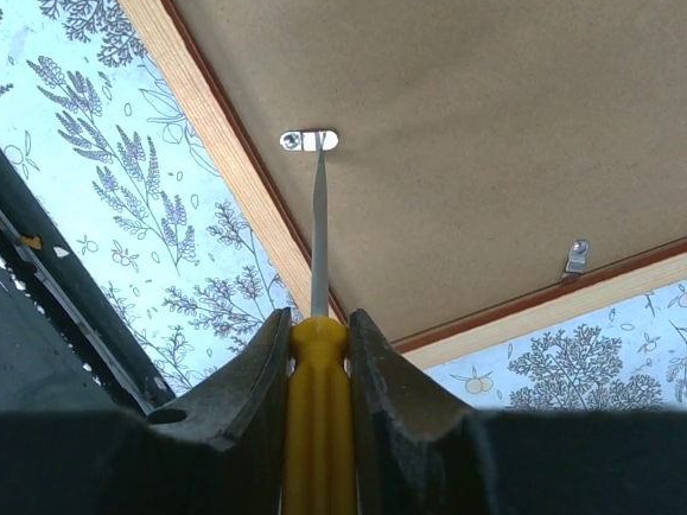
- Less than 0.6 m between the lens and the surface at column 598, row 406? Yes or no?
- Yes
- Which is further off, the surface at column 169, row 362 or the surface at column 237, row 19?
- The surface at column 169, row 362
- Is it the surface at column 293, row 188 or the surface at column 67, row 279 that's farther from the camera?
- The surface at column 67, row 279
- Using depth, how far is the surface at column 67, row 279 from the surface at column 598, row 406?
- 0.298 m
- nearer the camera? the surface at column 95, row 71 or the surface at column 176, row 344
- The surface at column 95, row 71
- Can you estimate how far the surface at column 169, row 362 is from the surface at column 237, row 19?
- 0.178 m
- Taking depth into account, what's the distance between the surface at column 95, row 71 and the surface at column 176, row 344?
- 0.139 m
